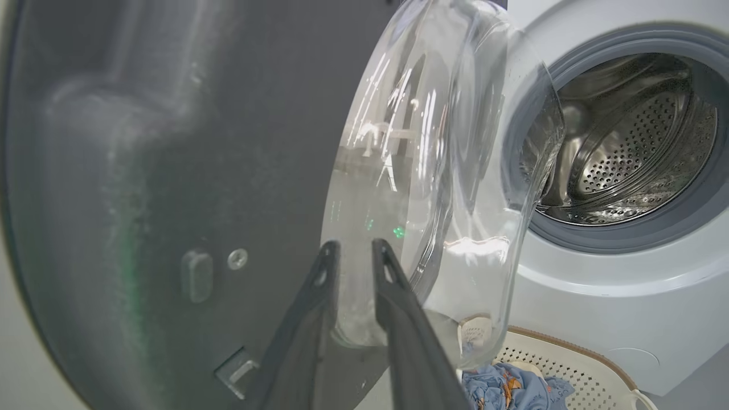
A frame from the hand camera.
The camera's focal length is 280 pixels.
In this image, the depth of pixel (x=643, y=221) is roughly 16.6 inches.
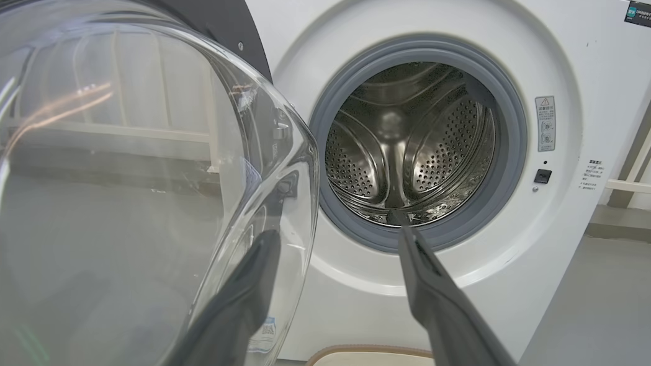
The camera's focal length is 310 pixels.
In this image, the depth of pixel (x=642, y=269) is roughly 37.4 inches.
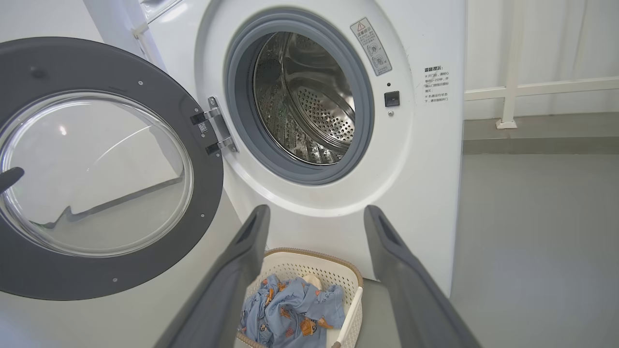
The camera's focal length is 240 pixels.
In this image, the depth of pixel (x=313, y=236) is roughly 22.6 inches.
